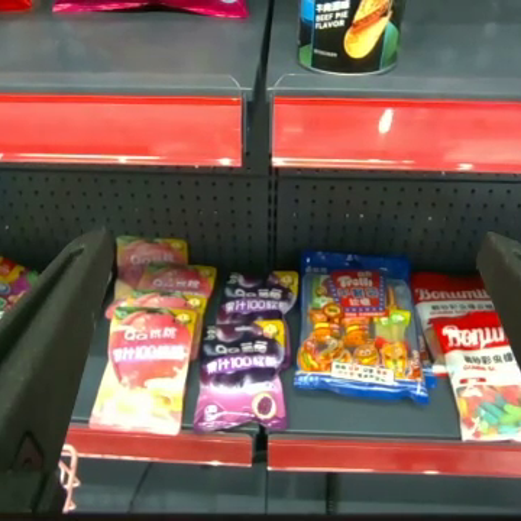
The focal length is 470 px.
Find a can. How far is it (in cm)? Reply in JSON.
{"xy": [348, 28], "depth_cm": 27.0}
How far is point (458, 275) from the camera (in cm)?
73.2
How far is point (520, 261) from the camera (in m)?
0.111
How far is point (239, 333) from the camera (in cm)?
63.8
